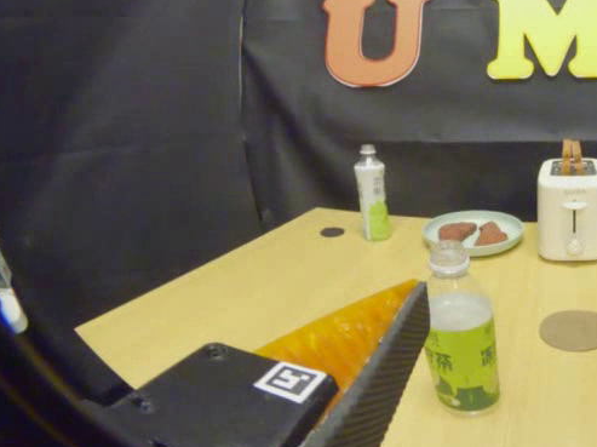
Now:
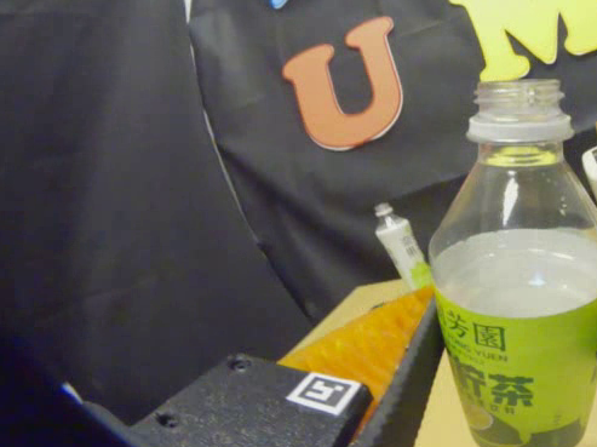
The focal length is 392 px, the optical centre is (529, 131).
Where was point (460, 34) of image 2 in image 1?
[485, 23]
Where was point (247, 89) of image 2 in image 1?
[287, 7]
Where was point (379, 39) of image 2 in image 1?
[416, 4]
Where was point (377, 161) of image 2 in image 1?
[374, 105]
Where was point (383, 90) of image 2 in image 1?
[403, 48]
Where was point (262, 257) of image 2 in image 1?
[240, 157]
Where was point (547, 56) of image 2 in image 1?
[551, 68]
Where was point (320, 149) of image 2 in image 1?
[330, 79]
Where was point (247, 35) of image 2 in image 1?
out of view
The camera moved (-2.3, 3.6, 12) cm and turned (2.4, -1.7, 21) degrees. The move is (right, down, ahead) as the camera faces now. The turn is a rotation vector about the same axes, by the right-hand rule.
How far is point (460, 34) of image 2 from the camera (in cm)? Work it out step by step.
Same point in image 1: (485, 23)
Lens distortion: too large to triangulate
Estimated depth: about 83.9 cm
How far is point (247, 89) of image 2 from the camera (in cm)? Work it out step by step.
Same point in image 1: (287, 7)
Lens distortion: too large to triangulate
Estimated depth: about 80.0 cm
